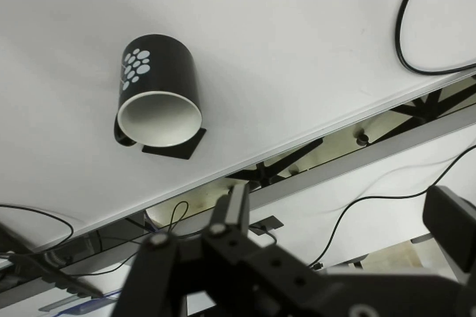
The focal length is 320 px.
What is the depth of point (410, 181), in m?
0.796
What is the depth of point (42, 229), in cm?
58.6
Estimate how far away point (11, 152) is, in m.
0.438
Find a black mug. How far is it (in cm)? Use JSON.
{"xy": [158, 120], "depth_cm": 35.7}
